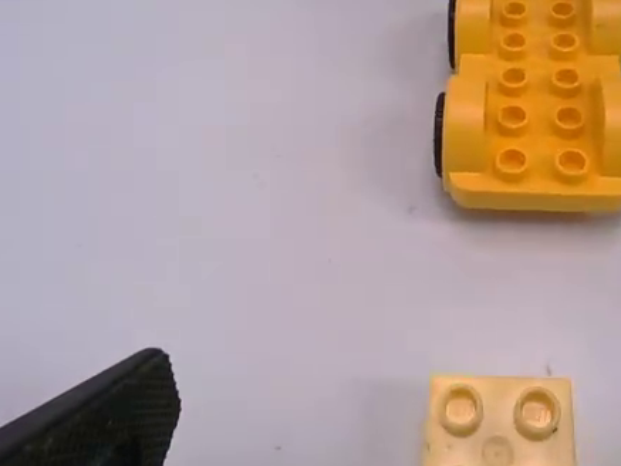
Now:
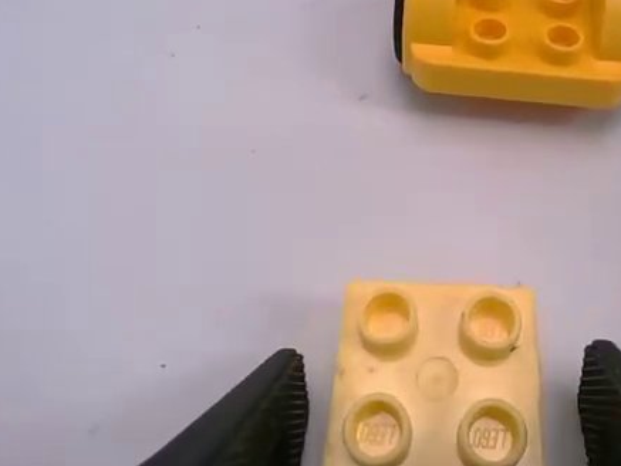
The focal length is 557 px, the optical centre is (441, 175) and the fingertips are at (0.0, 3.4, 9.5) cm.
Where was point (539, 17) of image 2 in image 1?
[552, 140]
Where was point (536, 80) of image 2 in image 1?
[554, 197]
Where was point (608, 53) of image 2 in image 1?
[610, 171]
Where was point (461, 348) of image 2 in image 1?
[515, 430]
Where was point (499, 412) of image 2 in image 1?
out of view
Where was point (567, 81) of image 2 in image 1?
[579, 197]
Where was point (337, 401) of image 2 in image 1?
out of view
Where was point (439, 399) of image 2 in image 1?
out of view
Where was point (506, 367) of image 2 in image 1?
[549, 445]
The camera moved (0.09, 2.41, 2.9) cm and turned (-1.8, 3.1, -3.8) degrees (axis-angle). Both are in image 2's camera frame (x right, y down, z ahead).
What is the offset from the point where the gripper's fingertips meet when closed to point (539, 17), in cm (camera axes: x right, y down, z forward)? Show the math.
Same point in image 1: (552, 140)
Lens distortion: small
Corrected for the turn = (552, 140) rotated by (1.8, -3.1, 3.8) degrees = (524, 129)
Disparity in y = 129 - 17 = 112 px
Pixels from centre = 129 - 175 = -46 px
Depth = (focal length * move down - pixels from centre * move ahead) / disparity = (557 * 2.41 - (-46) * 2.9) / 112 = (1342.37 - (-133.4)) / 112 = 1475.77 / 112 = 13.2 cm
Right of the camera = (x - centre x) * depth / focal length = (539 - 441) * 13.2 / 557 = 2.3 cm
Down from the camera = (y - centre y) * depth / focal length = (17 - 175) * 13.2 / 557 = -3.7 cm
From the fingertips = (right, down, depth) - fingertips = (2.3, -3.7, 13.2) - (0.0, 3.4, 9.5) = (2.3, -7.1, 3.7) cm
Between the fingers? no
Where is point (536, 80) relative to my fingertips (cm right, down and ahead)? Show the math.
Same point in image 1: (554, 197)
Lens distortion: small
Corrected for the turn = (554, 197) rotated by (1.8, -3.1, 3.8) degrees = (522, 186)
Disparity in y = 186 - 80 = 106 px
Pixels from centre = 186 - 175 = 11 px
Depth = (focal length * move down - pixels from centre * move ahead) / disparity = (557 * 2.41 - 11 * 2.9) / 106 = (1342.37 - 31.9) / 106 = 1310.47 / 106 = 12.4 cm
Right of the camera = (x - centre x) * depth / focal length = (536 - 441) * 12.4 / 557 = 2.1 cm
Down from the camera = (y - centre y) * depth / focal length = (80 - 175) * 12.4 / 557 = -2.1 cm
From the fingertips = (right, down, depth) - fingertips = (2.1, -2.1, 12.4) - (0.0, 3.4, 9.5) = (2.1, -5.5, 2.9) cm
Between the fingers? no
